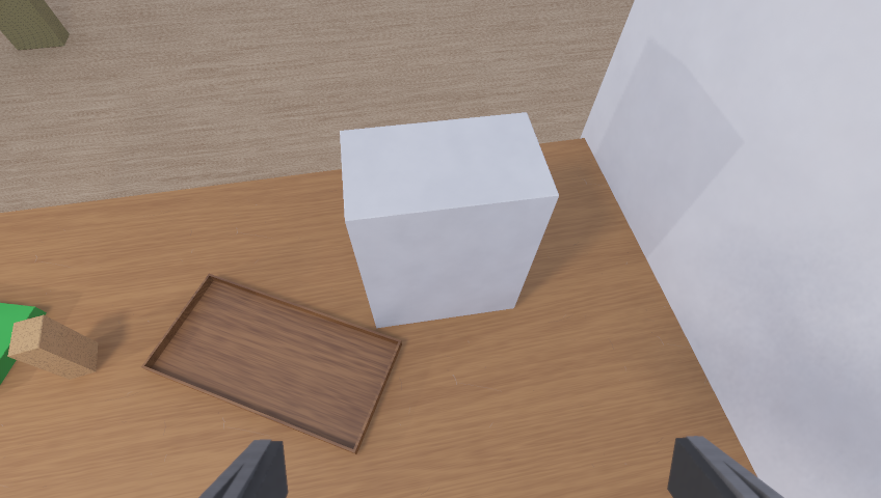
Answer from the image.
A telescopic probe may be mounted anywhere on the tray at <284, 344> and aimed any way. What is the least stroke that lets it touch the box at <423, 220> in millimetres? Roughly 9 millimetres.
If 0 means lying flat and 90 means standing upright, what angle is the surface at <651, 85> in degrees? Roughly 90°.
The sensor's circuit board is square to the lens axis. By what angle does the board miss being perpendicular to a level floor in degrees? Roughly 58°.
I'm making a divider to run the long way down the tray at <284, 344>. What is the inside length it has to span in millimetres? Roughly 269 millimetres.
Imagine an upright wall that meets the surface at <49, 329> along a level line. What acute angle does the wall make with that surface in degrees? Roughly 0°.
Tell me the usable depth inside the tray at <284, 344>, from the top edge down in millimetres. Roughly 13 millimetres.
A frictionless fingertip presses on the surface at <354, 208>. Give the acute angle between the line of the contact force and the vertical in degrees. Roughly 0°.
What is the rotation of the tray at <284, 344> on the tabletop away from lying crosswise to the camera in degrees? Roughly 19°.
